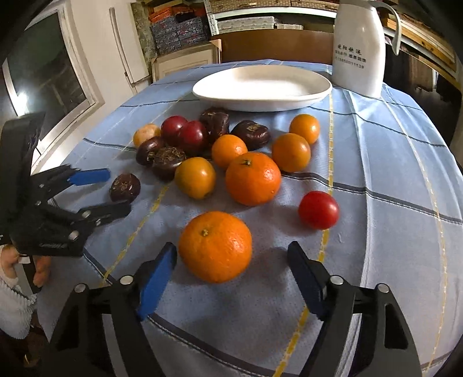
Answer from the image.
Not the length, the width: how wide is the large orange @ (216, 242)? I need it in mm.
Just about 45 millimeters.
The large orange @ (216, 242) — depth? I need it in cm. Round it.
Approximately 10 centimeters.
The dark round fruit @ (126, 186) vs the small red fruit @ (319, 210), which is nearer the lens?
Should be the small red fruit.
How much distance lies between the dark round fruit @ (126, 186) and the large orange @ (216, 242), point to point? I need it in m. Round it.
I'd say 0.13 meters.
